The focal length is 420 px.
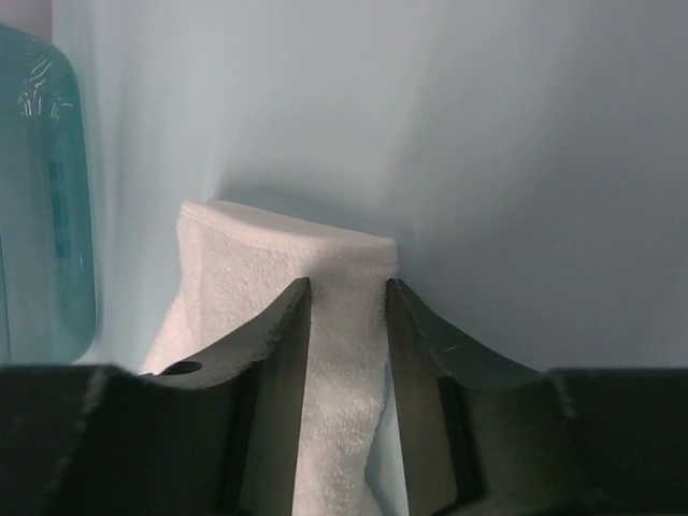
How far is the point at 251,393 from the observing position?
71 millimetres

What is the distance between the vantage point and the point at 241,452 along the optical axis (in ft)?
0.222

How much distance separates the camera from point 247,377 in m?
0.070

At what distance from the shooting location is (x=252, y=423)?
0.231 feet

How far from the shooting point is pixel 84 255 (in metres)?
0.395

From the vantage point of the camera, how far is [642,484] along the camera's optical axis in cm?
3.2

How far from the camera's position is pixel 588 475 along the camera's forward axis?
1.22 inches

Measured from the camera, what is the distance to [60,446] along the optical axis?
32 mm

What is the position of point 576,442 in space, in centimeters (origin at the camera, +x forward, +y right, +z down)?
(3.3, 1.9, 1.6)

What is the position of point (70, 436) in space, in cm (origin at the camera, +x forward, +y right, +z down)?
(3.2, -2.3, 1.5)

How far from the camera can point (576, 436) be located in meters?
0.033

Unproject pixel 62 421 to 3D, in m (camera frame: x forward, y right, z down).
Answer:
(0.033, -0.024, 0.014)
